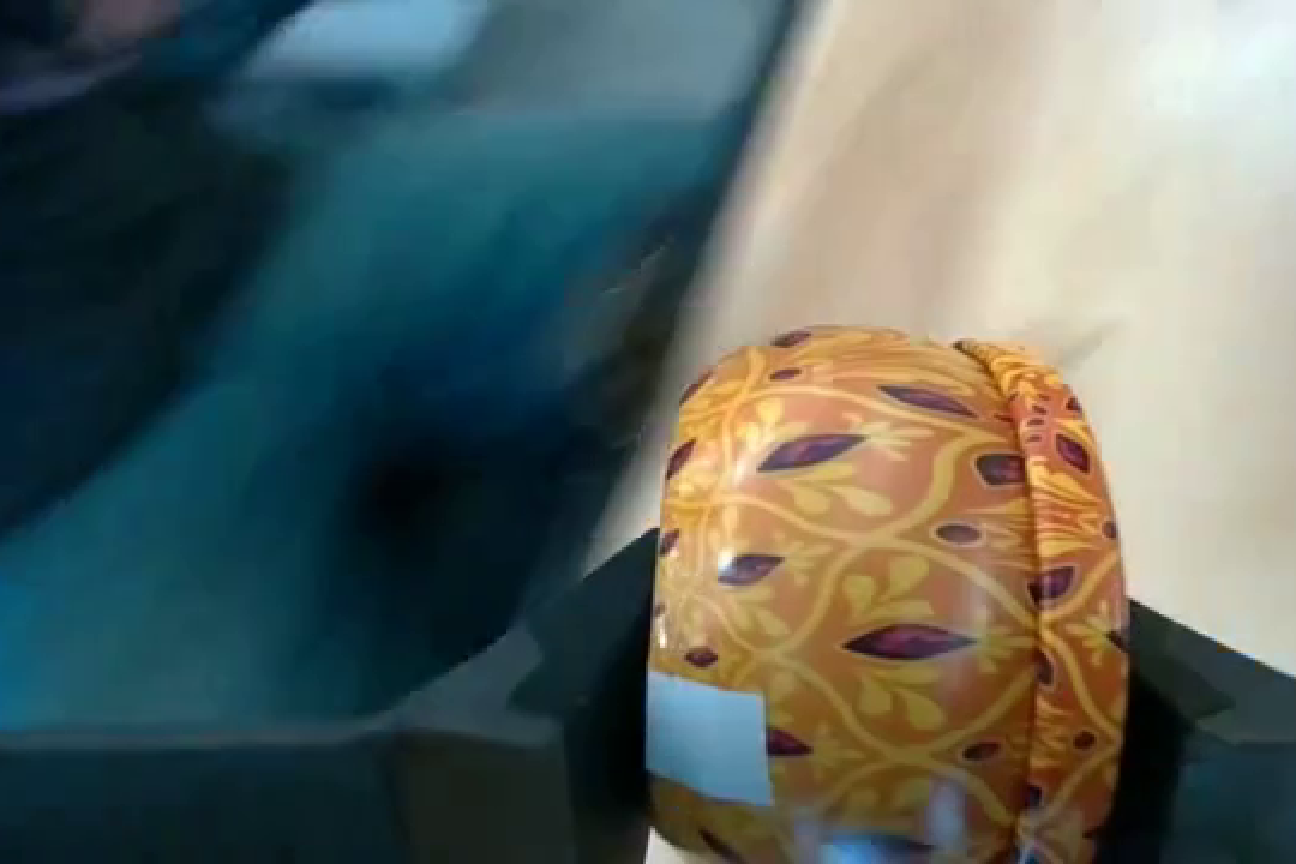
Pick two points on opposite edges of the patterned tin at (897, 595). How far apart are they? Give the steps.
Physical span ≈ 4.0 cm
Opposite edges: (654, 595), (1124, 595)
Span in the image = 1124 - 654 = 470 px
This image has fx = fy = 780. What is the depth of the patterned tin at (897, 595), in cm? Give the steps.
Distance from the camera = focal length * physical span / span in the image = 780 * 4.0 / 470 = 6.6 cm
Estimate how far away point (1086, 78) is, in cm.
29.3
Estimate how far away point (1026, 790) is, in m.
0.063
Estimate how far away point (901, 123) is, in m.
0.308
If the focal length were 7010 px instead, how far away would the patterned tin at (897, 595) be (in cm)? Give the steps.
Distance from the camera = focal length * physical span / span in the image = 7010 * 4.0 / 470 = 59.7 cm
